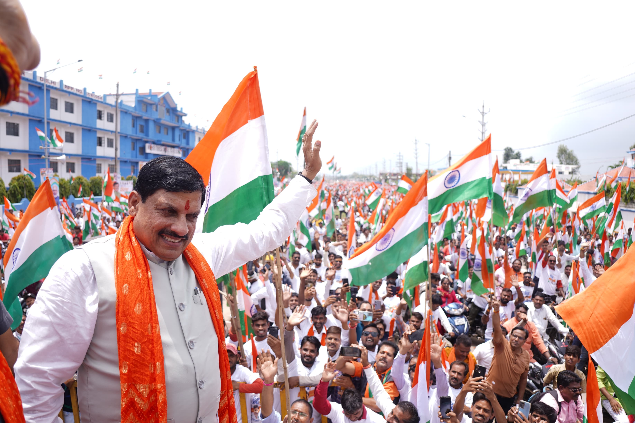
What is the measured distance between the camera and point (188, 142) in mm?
55760

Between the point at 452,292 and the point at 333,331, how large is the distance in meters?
3.80

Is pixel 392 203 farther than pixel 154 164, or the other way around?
pixel 392 203

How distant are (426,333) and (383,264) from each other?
4.91ft

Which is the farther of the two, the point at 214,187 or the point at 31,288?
the point at 31,288

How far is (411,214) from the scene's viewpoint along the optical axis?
4.99m

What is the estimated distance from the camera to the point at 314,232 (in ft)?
48.0

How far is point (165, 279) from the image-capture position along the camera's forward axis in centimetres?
160

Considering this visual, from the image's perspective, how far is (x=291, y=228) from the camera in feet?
7.10

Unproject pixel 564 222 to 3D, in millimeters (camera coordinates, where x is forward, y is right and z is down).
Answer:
(12381, 7155, 312)

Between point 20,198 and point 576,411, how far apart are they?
24.5 meters

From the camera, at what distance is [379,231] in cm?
525

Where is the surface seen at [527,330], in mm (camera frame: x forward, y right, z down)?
(5023, 2466, 1406)

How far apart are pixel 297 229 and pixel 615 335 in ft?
30.6

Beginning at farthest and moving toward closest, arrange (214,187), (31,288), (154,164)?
(31,288)
(214,187)
(154,164)

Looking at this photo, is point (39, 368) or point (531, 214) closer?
point (39, 368)

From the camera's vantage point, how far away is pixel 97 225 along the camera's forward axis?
1276 cm

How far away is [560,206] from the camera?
1358 cm

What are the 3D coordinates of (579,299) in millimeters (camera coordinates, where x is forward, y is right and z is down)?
(3312, 2031, 683)

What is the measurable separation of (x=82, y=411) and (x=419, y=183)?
163 inches

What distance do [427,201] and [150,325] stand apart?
393 cm

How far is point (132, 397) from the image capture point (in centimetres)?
139

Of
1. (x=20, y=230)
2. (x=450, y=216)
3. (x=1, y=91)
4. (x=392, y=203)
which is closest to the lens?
(x=1, y=91)
